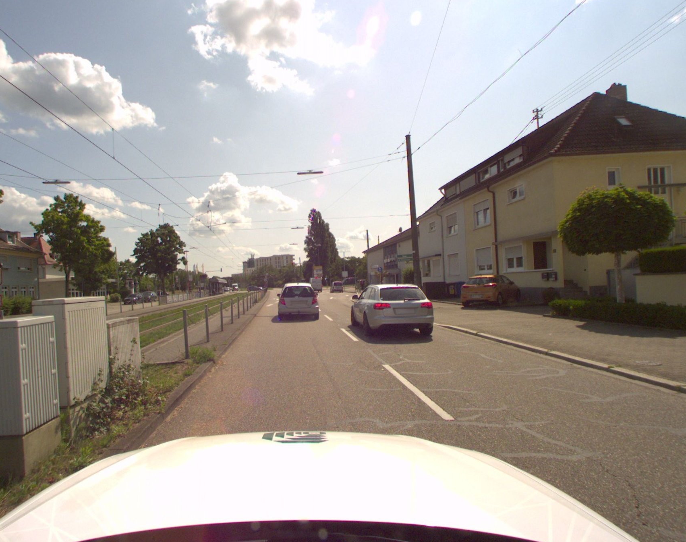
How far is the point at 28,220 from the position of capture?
3554cm

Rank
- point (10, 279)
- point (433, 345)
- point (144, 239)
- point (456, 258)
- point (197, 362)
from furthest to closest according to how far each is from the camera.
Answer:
point (144, 239) → point (10, 279) → point (456, 258) → point (433, 345) → point (197, 362)

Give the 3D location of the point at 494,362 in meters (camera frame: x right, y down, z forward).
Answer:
(2.72, 1.68, 7.64)

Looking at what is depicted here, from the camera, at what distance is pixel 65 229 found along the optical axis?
36.5 meters

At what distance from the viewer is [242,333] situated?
11.7 m

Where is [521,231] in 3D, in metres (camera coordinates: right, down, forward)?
(9.09, -1.99, 22.06)

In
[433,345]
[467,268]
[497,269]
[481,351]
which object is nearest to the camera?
[481,351]

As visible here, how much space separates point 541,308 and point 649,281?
396cm

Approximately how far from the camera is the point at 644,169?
20.2m

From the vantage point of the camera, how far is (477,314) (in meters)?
16.9

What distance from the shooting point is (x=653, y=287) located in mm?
14896

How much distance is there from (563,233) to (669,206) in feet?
8.38

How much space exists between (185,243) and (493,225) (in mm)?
61760

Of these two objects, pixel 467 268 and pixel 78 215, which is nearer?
pixel 467 268

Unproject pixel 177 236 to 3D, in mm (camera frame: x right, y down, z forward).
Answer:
(-31021, -6237, 68822)

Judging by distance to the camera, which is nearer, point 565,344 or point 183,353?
point 183,353

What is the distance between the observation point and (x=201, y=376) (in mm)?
5983

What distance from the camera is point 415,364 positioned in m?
7.38

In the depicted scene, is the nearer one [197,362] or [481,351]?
[197,362]

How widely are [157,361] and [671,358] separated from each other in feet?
29.6

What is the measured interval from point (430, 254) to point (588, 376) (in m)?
28.2

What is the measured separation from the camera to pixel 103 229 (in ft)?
134

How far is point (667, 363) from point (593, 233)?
641 centimetres
